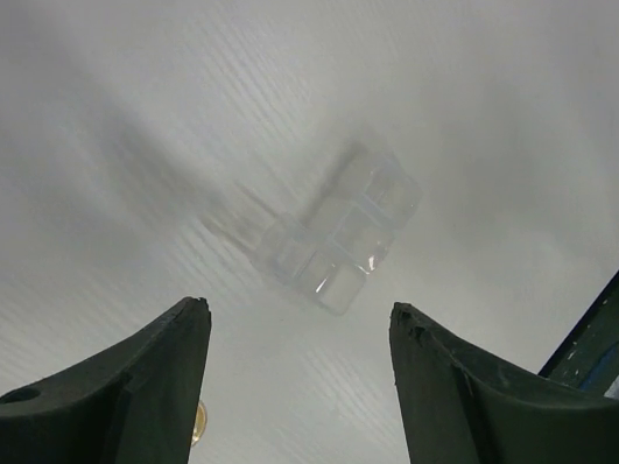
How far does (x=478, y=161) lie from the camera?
1.006 feet

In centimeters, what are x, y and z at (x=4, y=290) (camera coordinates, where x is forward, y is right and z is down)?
(18.5, -12.6, 2.4)

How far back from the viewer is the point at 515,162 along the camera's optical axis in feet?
1.069

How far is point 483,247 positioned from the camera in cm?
33.0

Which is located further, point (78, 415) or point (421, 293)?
point (421, 293)

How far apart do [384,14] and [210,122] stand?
11.2 centimetres

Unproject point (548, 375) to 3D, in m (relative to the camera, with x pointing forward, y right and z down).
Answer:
(0.420, 0.224, 0.135)

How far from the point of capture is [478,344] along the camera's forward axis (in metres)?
0.354

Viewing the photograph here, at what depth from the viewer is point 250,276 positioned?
24.0 cm

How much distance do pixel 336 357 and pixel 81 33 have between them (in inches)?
8.46

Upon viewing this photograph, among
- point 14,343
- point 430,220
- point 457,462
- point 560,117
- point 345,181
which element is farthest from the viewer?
point 560,117

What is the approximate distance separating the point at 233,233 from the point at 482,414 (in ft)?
0.570

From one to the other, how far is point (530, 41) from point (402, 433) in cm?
28.7

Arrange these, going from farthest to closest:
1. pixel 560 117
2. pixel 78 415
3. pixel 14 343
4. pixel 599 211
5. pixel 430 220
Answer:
pixel 599 211
pixel 560 117
pixel 430 220
pixel 14 343
pixel 78 415

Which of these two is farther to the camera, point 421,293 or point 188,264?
point 421,293

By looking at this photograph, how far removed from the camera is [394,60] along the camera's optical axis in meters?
0.255

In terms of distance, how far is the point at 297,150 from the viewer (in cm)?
23.8

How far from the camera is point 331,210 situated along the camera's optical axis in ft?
0.842

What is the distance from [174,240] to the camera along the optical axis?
0.216 metres

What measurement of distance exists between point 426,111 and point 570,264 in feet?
0.725

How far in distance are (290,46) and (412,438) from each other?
0.182m

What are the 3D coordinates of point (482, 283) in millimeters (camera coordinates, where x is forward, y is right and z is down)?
(338, 128, 39)

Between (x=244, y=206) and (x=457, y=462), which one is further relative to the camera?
(x=244, y=206)
